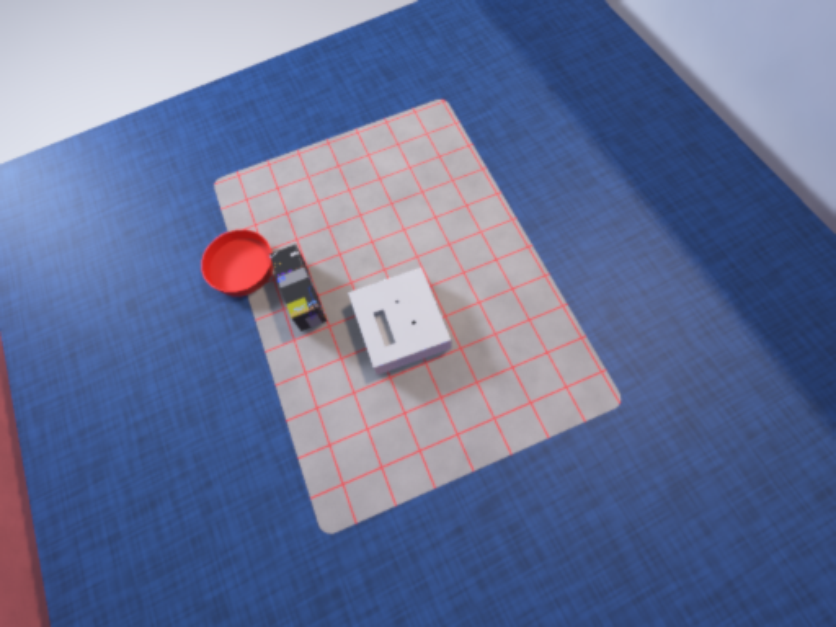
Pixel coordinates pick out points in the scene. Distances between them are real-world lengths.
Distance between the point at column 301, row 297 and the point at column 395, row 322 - 4 inches
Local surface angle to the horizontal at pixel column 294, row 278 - 0°
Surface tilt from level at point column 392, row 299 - 0°
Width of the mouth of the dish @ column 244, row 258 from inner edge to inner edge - 3 inches
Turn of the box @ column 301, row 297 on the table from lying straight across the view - 67°
